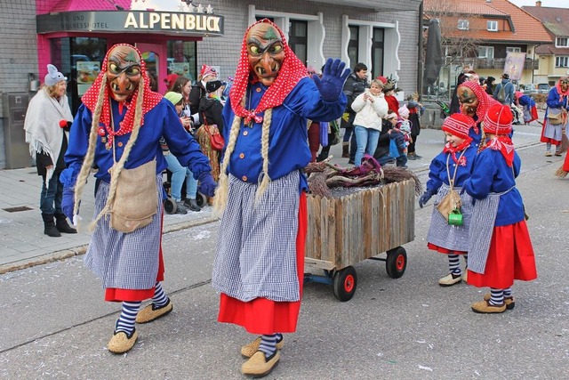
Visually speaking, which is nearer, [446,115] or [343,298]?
[343,298]

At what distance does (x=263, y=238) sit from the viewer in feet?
13.6

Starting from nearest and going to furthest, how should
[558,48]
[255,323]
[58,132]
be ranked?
[255,323], [58,132], [558,48]

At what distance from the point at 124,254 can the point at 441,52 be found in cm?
1636

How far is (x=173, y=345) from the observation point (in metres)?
4.53

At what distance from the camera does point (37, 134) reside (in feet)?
23.8

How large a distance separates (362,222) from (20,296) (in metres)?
2.79

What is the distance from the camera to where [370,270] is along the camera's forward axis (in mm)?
6234

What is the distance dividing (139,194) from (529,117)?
15.5 metres

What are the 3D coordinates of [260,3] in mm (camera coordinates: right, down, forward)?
(-520, -4117, 15359)

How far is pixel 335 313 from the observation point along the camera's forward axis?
5133 millimetres

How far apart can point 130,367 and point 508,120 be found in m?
3.19

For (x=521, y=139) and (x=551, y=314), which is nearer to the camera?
(x=551, y=314)

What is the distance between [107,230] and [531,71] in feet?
228

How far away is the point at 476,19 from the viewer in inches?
1984

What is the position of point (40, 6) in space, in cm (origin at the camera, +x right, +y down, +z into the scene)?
(-404, -303, 1152)

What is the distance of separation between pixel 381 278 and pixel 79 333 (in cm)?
259

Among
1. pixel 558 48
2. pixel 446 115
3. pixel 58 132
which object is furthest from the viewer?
pixel 558 48

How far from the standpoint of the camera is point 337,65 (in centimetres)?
375

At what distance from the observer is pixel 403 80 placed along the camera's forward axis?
21.0m

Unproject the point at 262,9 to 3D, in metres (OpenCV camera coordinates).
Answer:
(-0.49, -4.02, 15.53)

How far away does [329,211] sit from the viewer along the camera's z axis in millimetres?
5242
